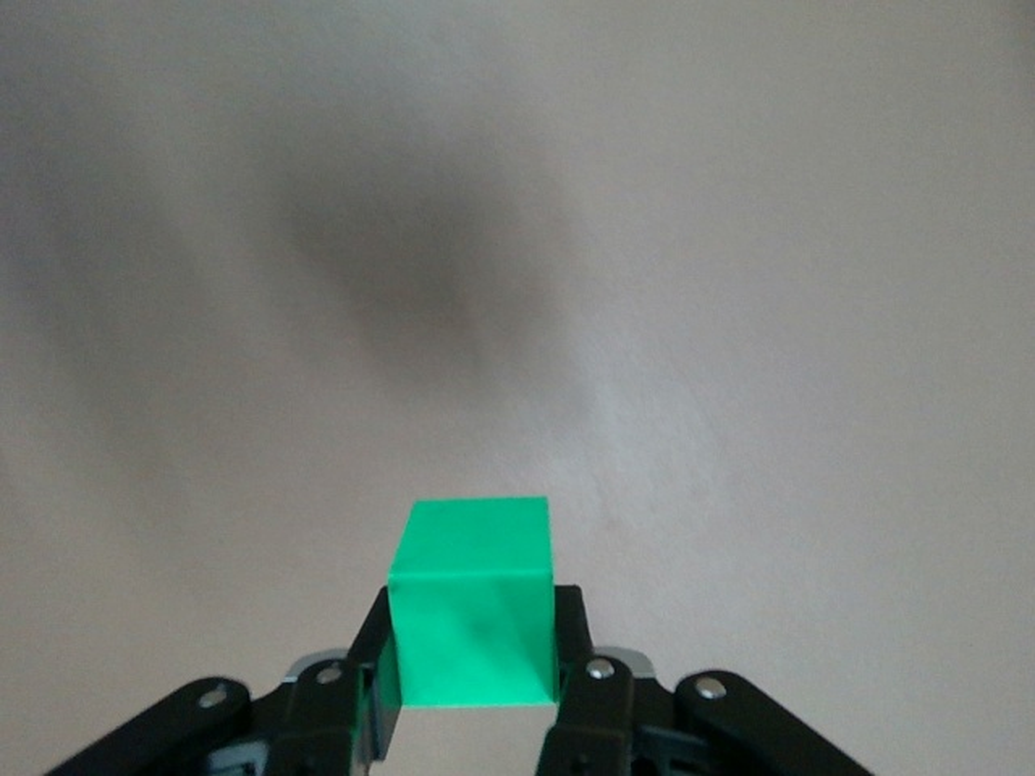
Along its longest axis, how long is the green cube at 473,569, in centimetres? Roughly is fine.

I'd say 5 centimetres.

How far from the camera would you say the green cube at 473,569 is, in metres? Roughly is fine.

About 0.13 metres from the camera.

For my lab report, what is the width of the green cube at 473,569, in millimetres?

The green cube at 473,569: about 34 millimetres.

